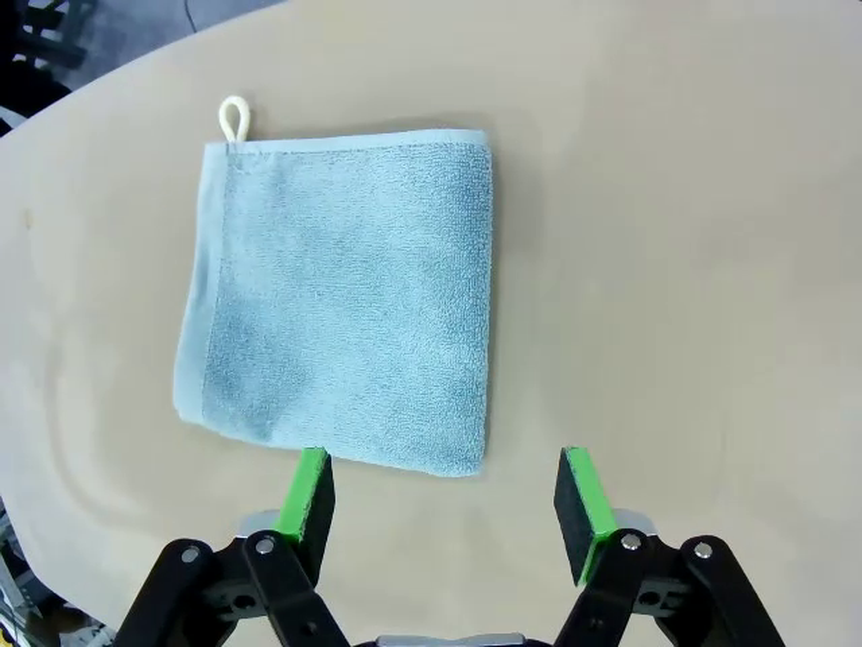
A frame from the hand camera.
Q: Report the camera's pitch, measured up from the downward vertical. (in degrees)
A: ~18°
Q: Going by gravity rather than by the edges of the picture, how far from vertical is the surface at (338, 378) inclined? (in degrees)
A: ~88°
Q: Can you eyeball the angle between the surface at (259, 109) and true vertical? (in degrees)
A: ~90°
